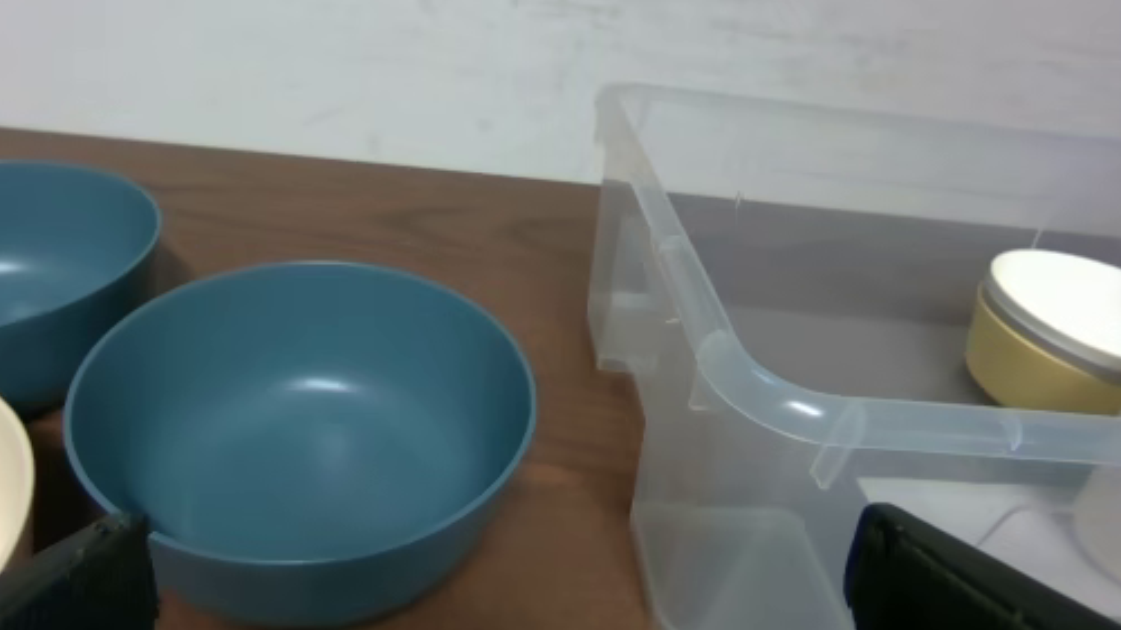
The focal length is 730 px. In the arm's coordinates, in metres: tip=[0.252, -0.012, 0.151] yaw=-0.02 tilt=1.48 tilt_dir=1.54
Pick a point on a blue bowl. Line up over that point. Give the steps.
Blue bowl: pixel (299, 413)
Where the gripper would land: below the picture
Error right in the picture ≈ -0.068 m
Error up in the picture ≈ 0.197 m
Picture right, in the arm's axes = (cos(yaw), sin(yaw)) = (cos(-0.02), sin(-0.02)) = (1.000, -0.020)
Picture up, in the arm's axes = (-sin(yaw), cos(yaw)) = (0.020, 1.000)
Move = error right · picture right + error up · picture up = -0.068 · (1.000, -0.020) + 0.197 · (0.020, 1.000) = (-0.064, 0.198) m
New position = tip + move = (0.252, -0.012) + (-0.064, 0.198) = (0.188, 0.186) m
Length of the move = √((-0.064)² + 0.198²) = 0.208 m
Lined up before the move (within 0.02 m)? 0.208 ≥ 0.02, so no
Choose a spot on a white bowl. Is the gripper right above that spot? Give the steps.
White bowl: pixel (1092, 310)
Where the gripper would land: below the picture
Error right in the picture ≈ 0.337 m
Error up in the picture ≈ 0.259 m
Picture right, in the arm's axes = (cos(yaw), sin(yaw)) = (cos(-0.02), sin(-0.02)) = (1.000, -0.020)
Picture up, in the arm's axes = (-sin(yaw), cos(yaw)) = (0.020, 1.000)
Move = error right · picture right + error up · picture up = 0.337 · (1.000, -0.020) + 0.259 · (0.020, 1.000) = (0.342, 0.252) m
New position = tip + move = (0.252, -0.012) + (0.342, 0.252) = (0.594, 0.240) m
Length of the move = √(0.342² + 0.252²) = 0.425 m
Lined up (within 0.02 m)? 0.425 ≥ 0.02, so no
